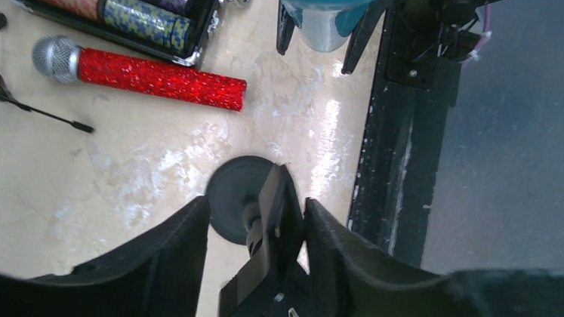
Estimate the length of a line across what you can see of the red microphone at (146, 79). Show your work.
Actual size ~ 22.7 cm
Edges: (31, 52), (243, 103)
Size in pixels = sqrt((243 - 31)**2 + (103 - 52)**2) = 218 px
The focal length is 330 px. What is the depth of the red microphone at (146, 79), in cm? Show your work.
Distance = focal length * actual size / size in pixels = 330 * 22.7 / 218 = 34.4 cm
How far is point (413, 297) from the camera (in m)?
0.043
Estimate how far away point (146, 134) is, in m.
0.391
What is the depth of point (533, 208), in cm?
46.7
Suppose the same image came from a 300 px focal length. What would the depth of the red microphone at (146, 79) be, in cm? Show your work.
Distance = focal length * actual size / size in pixels = 300 * 22.7 / 218 = 31.2 cm
